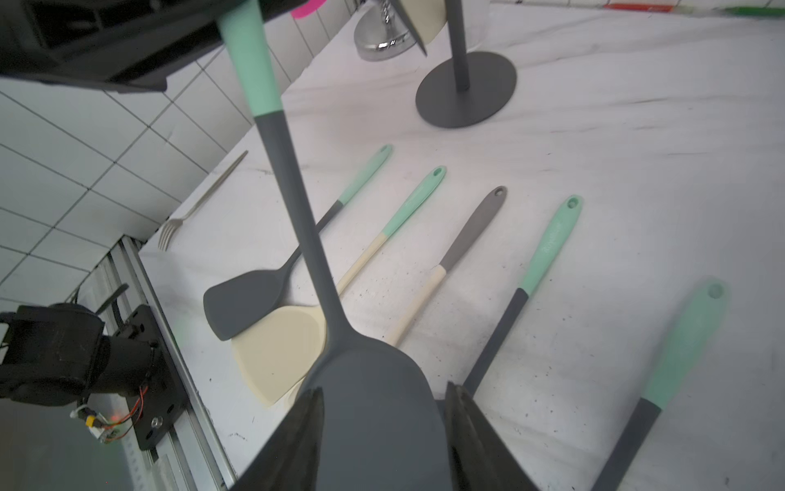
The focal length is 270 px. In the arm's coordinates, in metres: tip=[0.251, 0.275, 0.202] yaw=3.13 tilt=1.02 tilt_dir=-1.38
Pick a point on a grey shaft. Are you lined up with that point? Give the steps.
Grey shaft: at (489, 207)
Spot straight below the gripper: (447, 412)
Error right in the image: about 0.070 m
Error up in the image: about 0.188 m
Image right, in the arm's axes = (cos(yaw), sin(yaw)) = (cos(3.13), sin(3.13)) = (-1.000, 0.012)
Image up, in the arm's axes = (-sin(yaw), cos(yaw)) = (-0.012, -1.000)
Move = error right * image right + error up * image up = 0.070 * (-1.000, 0.012) + 0.188 * (-0.012, -1.000) = (-0.072, -0.187) m
Goal = tip + move = (0.251, 0.275) + (-0.072, -0.187) = (0.179, 0.088) m
Length of the move = sqrt((-0.072)^2 + (-0.187)^2) = 0.200 m
Lined up (within 0.02 m)? 0.200 >= 0.02, so no
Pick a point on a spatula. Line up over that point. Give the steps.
Spatula: at (246, 297)
Spot straight below the gripper: (447, 412)
Error right in the image: about -0.235 m
Error up in the image: about 0.118 m
Image right, in the arm's axes = (cos(yaw), sin(yaw)) = (cos(3.13), sin(3.13)) = (-1.000, 0.012)
Image up, in the arm's axes = (-sin(yaw), cos(yaw)) = (-0.012, -1.000)
Move = error right * image right + error up * image up = -0.235 * (-1.000, 0.012) + 0.118 * (-0.012, -1.000) = (0.234, -0.121) m
Goal = tip + move = (0.251, 0.275) + (0.234, -0.121) = (0.485, 0.154) m
Length of the move = sqrt(0.234^2 + (-0.121)^2) = 0.263 m
Lined up before the move (within 0.02 m)? 0.263 >= 0.02, so no
